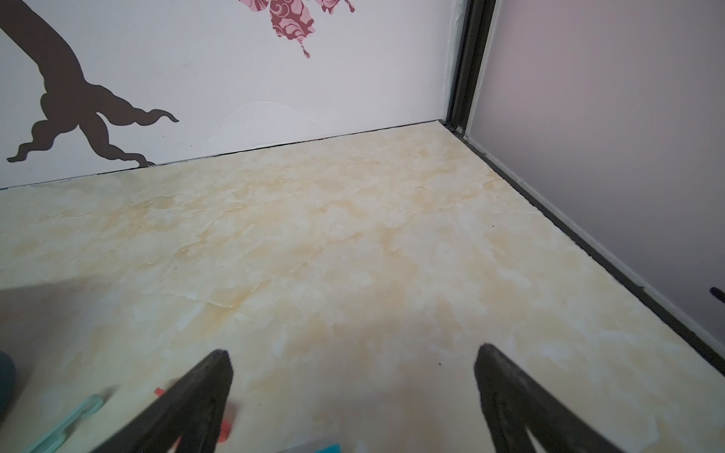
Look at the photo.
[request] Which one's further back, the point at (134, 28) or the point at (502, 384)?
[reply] The point at (134, 28).
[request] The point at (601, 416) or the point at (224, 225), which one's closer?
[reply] The point at (601, 416).
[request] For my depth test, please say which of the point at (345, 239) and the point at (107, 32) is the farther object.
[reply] The point at (107, 32).
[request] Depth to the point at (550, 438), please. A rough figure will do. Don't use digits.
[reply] Six centimetres.
